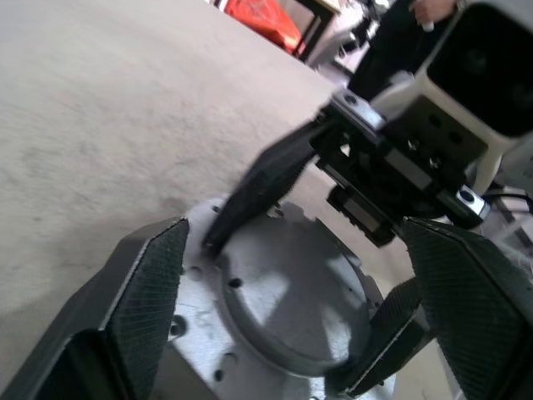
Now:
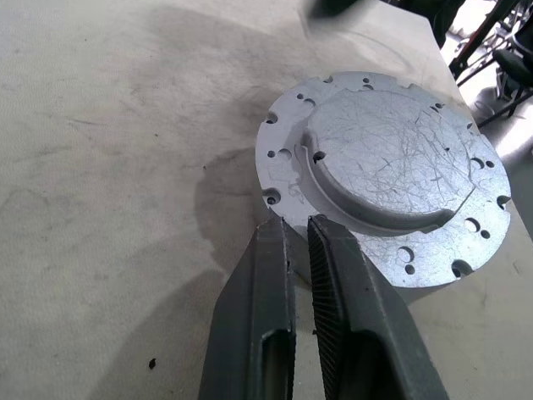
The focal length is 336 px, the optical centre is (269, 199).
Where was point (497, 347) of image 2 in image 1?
out of view
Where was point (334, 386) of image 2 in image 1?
on the gripper
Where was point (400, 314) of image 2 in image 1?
on the gripper
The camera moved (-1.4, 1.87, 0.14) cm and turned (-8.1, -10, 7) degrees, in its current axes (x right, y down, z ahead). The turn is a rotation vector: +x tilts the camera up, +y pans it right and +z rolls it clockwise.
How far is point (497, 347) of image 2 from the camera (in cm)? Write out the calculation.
Match in image 1: out of view, so can't triangulate
Depth by eye ≈ 12.1 cm
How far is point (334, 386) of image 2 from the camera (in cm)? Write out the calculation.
Match in image 1: it moves with the camera, so can't triangulate
Depth by eye ≈ 6.6 cm
